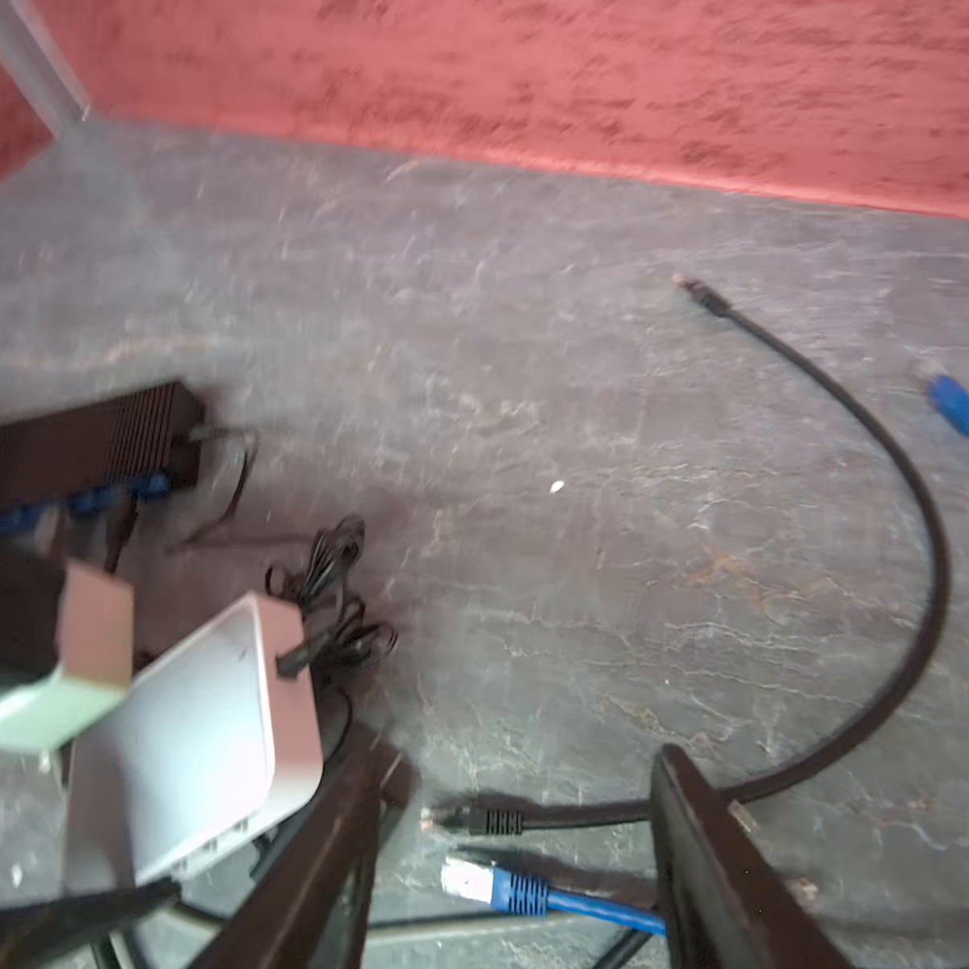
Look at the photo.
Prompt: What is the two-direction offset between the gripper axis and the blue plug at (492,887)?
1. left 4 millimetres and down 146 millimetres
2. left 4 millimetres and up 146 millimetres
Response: 1

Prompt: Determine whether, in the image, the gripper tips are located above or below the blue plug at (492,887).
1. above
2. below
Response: 1

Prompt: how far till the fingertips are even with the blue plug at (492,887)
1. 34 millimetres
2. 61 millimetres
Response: 2

